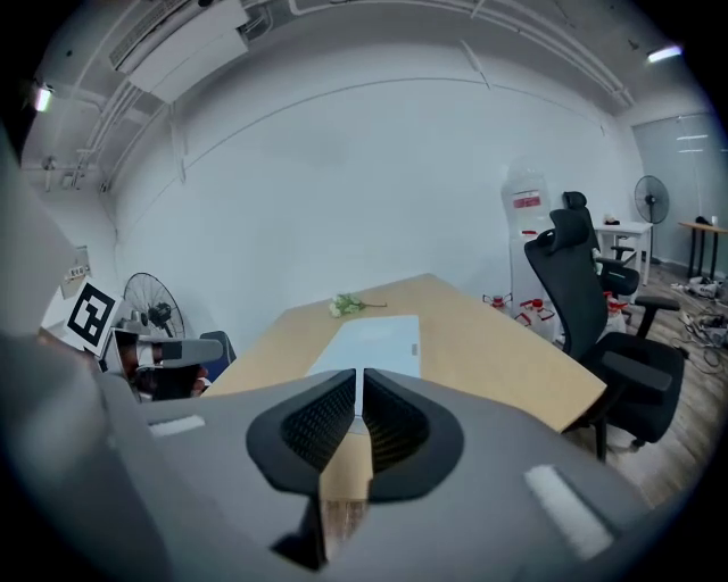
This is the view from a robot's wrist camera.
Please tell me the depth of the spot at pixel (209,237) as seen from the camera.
~40.2 in.

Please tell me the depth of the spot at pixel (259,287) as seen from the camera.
~43.2 in.

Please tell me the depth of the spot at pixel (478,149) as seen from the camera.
~33.0 in.

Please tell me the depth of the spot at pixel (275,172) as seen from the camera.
~36.1 in.

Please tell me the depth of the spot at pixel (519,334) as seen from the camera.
~13.1 in.

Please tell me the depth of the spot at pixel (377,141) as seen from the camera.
~34.1 in.

